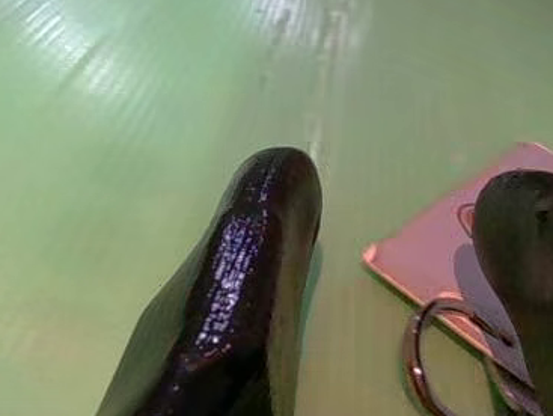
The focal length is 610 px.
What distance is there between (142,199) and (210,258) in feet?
0.199

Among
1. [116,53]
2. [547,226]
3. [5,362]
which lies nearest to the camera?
[547,226]

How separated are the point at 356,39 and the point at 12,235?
0.466 feet

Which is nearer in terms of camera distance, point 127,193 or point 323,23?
point 127,193

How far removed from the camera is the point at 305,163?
109 mm

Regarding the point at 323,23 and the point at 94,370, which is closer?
the point at 94,370

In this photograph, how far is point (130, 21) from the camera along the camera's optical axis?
0.193m

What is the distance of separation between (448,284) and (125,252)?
0.063 meters

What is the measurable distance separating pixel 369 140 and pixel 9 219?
0.296 feet

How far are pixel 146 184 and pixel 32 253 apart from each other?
0.028 metres

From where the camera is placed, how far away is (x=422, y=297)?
0.391 feet

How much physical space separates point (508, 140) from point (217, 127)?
9.1 cm

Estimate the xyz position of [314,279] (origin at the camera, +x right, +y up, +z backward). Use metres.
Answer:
(0.008, -0.014, -0.121)

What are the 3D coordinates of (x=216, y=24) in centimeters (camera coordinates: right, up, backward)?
(-2.0, 6.1, -20.4)

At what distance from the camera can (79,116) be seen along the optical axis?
150 mm

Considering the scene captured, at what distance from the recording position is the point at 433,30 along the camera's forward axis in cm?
24.1

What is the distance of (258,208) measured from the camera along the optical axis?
8.5 centimetres

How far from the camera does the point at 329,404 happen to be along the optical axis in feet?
0.332

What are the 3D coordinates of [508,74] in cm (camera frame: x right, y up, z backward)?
(8.9, 5.1, -22.3)

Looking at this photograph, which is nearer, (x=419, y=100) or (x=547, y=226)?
(x=547, y=226)

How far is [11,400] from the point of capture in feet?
0.313

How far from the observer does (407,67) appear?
208 mm

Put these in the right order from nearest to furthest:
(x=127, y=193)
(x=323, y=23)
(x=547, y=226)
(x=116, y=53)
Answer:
(x=547, y=226) < (x=127, y=193) < (x=116, y=53) < (x=323, y=23)
